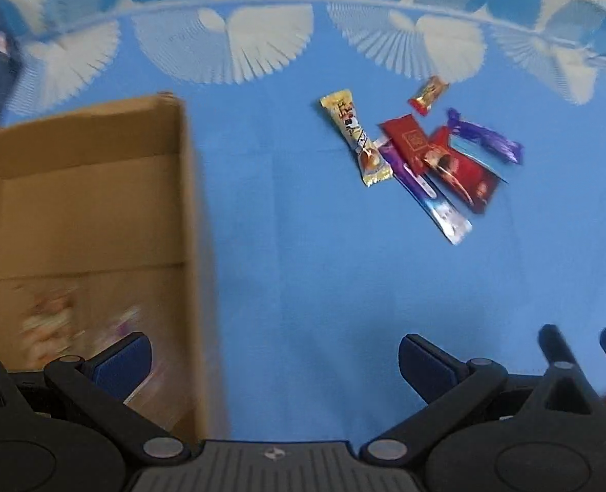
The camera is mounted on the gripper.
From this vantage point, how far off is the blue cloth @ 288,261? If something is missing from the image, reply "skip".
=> about 0.415 m
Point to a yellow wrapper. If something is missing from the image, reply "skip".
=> 356,134
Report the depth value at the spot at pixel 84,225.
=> about 0.372 m
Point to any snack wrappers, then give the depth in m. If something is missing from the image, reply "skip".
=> 416,161, 0.447 m
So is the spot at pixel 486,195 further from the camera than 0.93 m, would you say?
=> no
